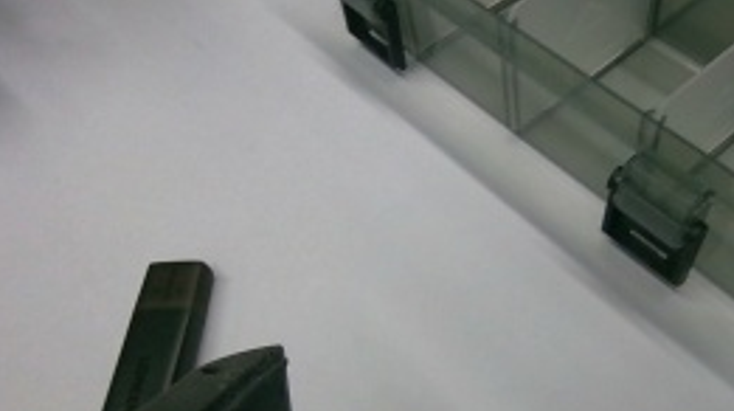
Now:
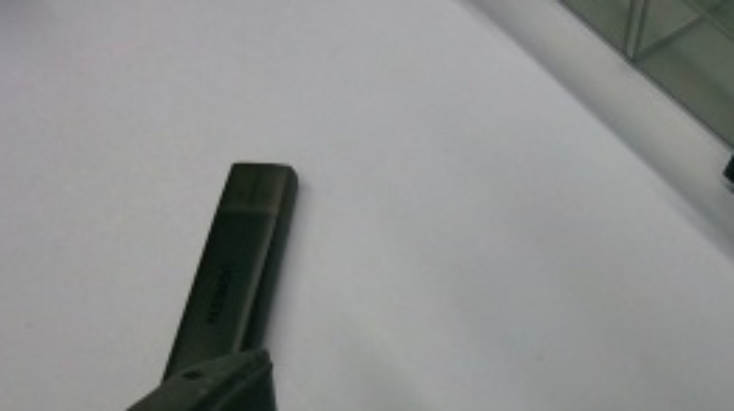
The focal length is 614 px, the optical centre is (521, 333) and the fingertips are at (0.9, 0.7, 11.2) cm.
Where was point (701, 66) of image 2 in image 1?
[581, 131]
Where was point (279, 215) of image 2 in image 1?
[193, 308]
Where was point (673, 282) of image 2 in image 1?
[562, 335]
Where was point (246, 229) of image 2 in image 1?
[161, 325]
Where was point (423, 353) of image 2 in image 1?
out of view
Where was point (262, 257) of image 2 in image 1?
[177, 351]
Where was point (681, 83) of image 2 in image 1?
[564, 148]
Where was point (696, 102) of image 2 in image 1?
[576, 165]
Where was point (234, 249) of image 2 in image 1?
[151, 344]
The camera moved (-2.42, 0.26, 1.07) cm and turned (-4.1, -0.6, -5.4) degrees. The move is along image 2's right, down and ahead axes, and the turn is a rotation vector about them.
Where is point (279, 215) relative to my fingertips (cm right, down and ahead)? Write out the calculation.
In image 1: (193, 308)
Lens distortion: small
Without the rotation = (193, 308) rotated by (4.1, 0.6, 5.4) degrees = (205, 234)
Disparity in x = 205 - 279 = -74 px
Pixels from centre = 205 - 521 = -316 px
Depth = (focal length * move right - pixels from centre * move ahead) / disparity = (614 * (-2.42) - (-316) * 1.07) / (-74) = (-1485.88 - (-338.12)) / (-74) = -1147.76 / (-74) = 15.5 cm
Right of the camera = (x - centre x) * depth / focal length = (279 - 521) * 15.5 / 614 = -6.1 cm
Down from the camera = (y - centre y) * depth / focal length = (215 - 333) * 15.5 / 614 = -3.0 cm
From the fingertips = (right, down, depth) - fingertips = (-6.1, -3.0, 15.5) - (0.9, 0.7, 11.2) = (-7.0, -3.7, 4.3) cm
Between the fingers? no
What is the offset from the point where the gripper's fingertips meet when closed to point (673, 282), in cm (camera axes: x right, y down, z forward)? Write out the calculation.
In image 1: (562, 335)
Lens distortion: small
Without the rotation = (562, 335) rotated by (4.1, 0.6, 5.4) degrees = (570, 295)
Disparity in x = 570 - 673 = -103 px
Pixels from centre = 570 - 521 = 49 px
Depth = (focal length * move right - pixels from centre * move ahead) / disparity = (614 * (-2.42) - 49 * 1.07) / (-103) = (-1485.88 - 52.43) / (-103) = -1538.31 / (-103) = 14.9 cm
Right of the camera = (x - centre x) * depth / focal length = (673 - 521) * 14.9 / 614 = 3.7 cm
Down from the camera = (y - centre y) * depth / focal length = (282 - 333) * 14.9 / 614 = -1.2 cm
From the fingertips = (right, down, depth) - fingertips = (3.7, -1.2, 14.9) - (0.9, 0.7, 11.2) = (2.8, -1.9, 3.7) cm
Between the fingers? no
